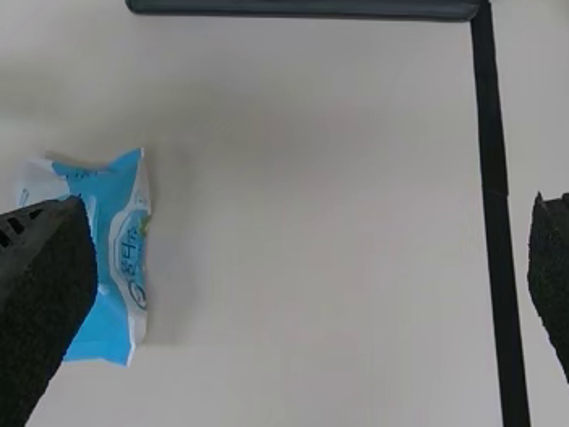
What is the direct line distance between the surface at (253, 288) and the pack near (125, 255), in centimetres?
8.8 cm.
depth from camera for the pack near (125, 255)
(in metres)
0.441 m.
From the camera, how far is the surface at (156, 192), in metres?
0.485 m.
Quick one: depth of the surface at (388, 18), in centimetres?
52.0 cm.
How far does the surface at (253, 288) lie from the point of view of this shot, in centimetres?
45.0 cm.
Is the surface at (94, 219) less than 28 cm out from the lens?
No.
